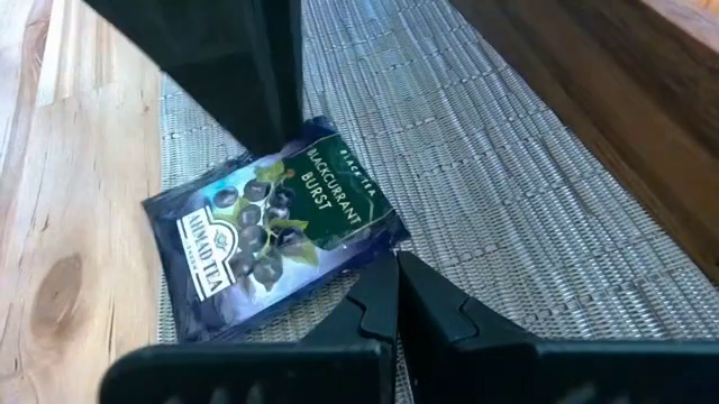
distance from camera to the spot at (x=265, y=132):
4.6 inches.
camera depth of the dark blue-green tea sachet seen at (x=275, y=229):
4.5 inches.
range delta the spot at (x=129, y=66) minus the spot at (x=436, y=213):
2.1 inches.
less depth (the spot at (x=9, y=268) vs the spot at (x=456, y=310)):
The spot at (x=456, y=310).
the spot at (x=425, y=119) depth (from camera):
5.1 inches.
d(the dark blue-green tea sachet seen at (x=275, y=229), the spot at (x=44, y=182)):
4.0 inches.
